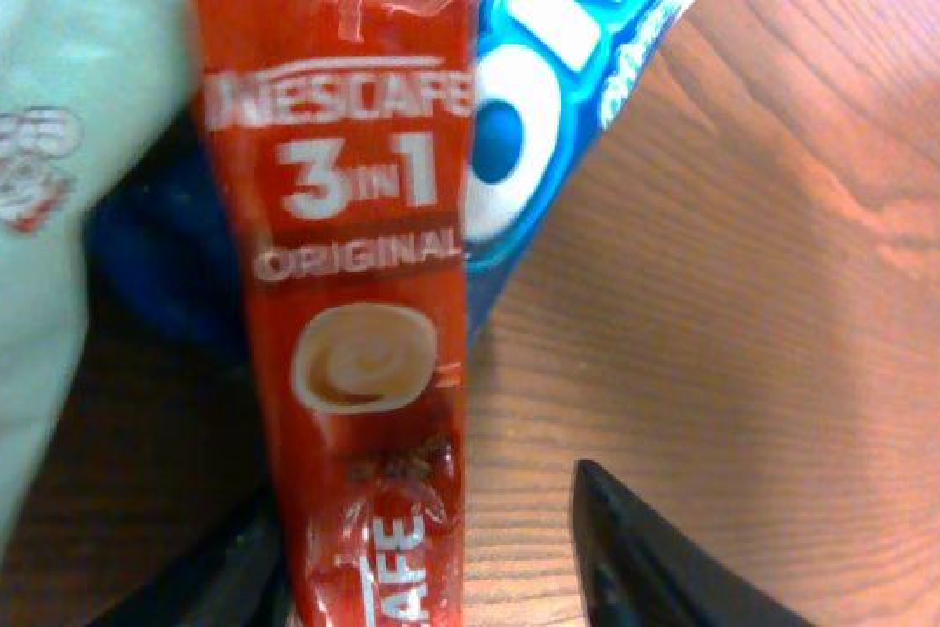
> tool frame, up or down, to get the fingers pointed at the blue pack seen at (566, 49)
It's up in the gripper's frame.
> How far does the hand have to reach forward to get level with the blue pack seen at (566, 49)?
The blue pack seen at (566, 49) is 1.0in ahead.
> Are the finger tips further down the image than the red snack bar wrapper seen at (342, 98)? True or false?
True.
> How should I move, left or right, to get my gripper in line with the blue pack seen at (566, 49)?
Right, that's it.
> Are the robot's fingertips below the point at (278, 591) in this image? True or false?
False.
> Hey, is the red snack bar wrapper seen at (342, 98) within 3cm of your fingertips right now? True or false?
False
